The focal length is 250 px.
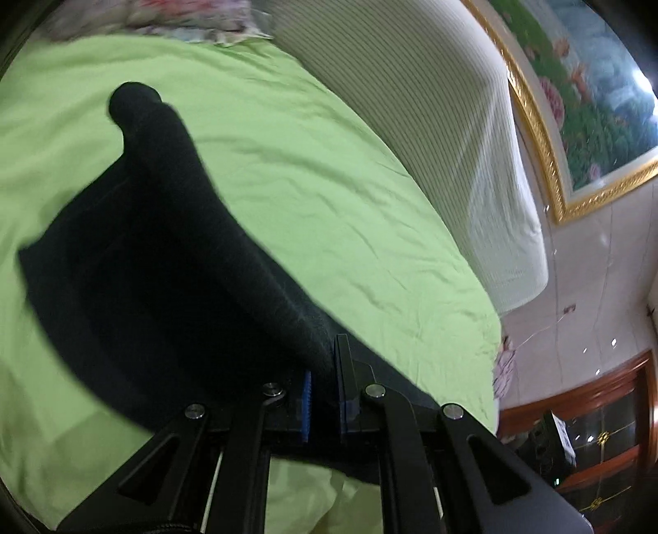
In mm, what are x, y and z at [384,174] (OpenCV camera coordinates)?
(116, -192, 448)

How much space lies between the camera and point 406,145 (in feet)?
1.550

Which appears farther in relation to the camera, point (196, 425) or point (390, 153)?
point (390, 153)

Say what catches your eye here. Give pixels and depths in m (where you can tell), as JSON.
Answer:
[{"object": "green sheet", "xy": [321, 197], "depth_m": 0.325}, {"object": "wooden cabinet", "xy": [596, 419]}]

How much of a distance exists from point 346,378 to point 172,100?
0.323 metres

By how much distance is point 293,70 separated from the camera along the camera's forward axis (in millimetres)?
371

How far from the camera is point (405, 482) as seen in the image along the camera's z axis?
0.043 metres

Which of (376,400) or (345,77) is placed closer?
(376,400)

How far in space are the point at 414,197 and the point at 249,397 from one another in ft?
1.686

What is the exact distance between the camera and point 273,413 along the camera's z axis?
0.071 meters

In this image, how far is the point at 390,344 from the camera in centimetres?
32.6

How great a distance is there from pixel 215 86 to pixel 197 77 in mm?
31

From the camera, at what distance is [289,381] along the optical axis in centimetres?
8.6

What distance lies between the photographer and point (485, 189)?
0.492 metres

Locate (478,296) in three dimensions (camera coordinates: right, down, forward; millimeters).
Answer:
(425, 58, 609)

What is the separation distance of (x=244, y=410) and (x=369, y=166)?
0.444m

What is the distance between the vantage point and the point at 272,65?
1.122ft

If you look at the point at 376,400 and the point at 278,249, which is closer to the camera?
the point at 376,400
